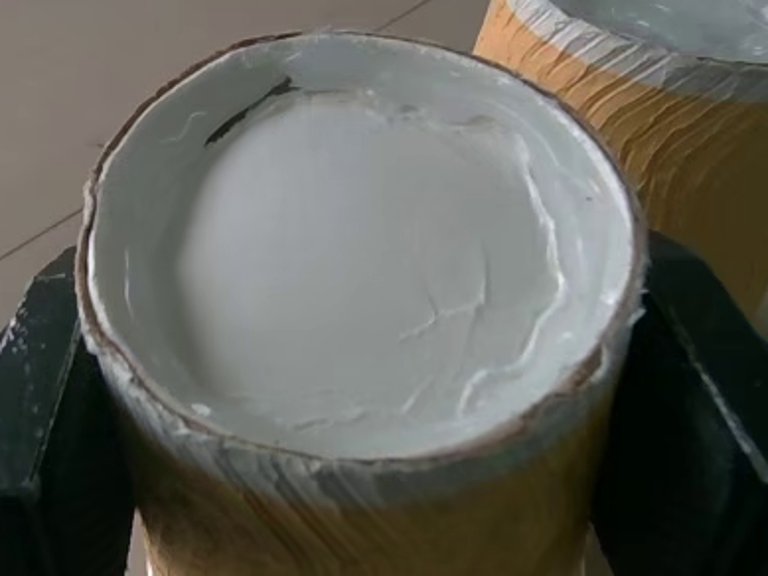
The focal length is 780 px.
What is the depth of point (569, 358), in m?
0.065
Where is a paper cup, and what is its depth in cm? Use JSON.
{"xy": [360, 251], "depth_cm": 7.5}
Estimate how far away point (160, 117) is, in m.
0.084
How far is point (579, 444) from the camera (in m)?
0.066
